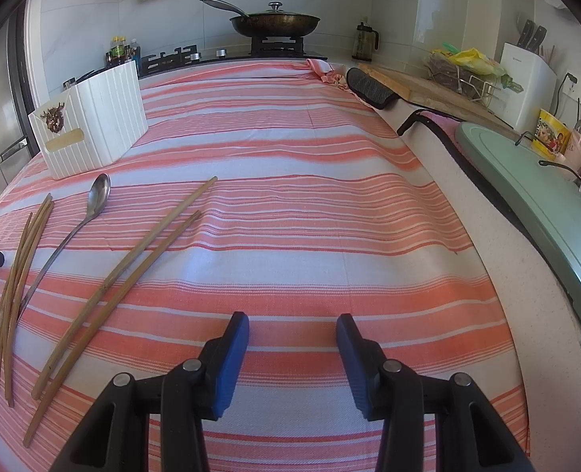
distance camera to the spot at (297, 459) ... 7cm.
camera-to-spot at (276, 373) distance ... 10cm.
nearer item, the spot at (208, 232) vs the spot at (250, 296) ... The spot at (250, 296).
